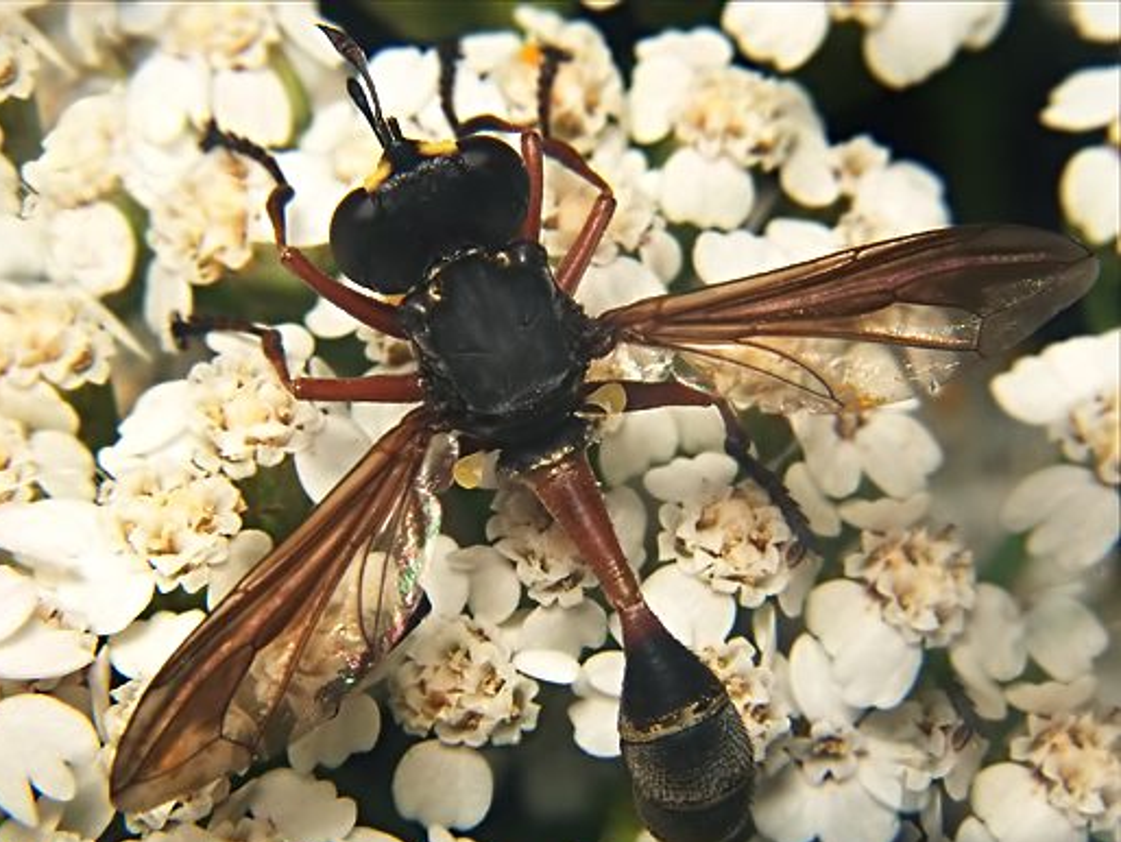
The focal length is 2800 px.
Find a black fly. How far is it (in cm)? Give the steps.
Location: (539, 437)
Endpoints: (121, 742), (1054, 236)
Size in the image = √((1054 − 121)² + (742 − 236)²) = 1061 px
Physical size ≈ 1.7 cm
Distance = focal length × physical size / size in the image = 2800 × 1.7 / 1061 = 4.5 cm
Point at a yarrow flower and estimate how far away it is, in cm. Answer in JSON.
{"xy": [1085, 441], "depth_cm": 4.9}
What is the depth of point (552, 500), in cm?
4.6
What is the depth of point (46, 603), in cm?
4.5
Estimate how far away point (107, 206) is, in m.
0.050
